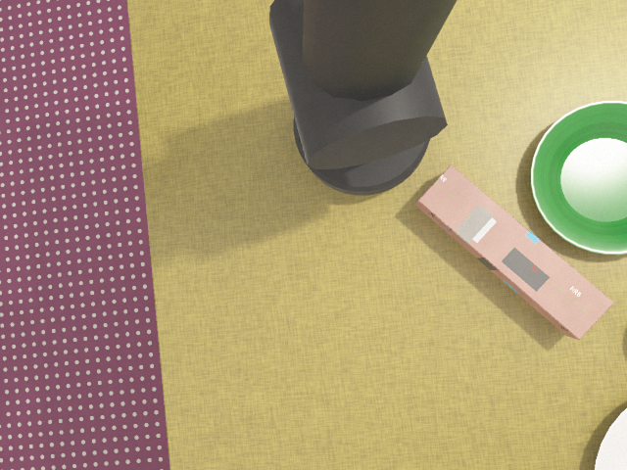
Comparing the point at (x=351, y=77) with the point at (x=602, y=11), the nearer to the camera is the point at (x=351, y=77).
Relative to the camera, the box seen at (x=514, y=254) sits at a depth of 470 millimetres.
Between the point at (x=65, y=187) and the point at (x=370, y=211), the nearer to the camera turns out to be the point at (x=370, y=211).
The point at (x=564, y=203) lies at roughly 496 millimetres from the camera.
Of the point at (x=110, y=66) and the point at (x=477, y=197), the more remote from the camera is the point at (x=110, y=66).
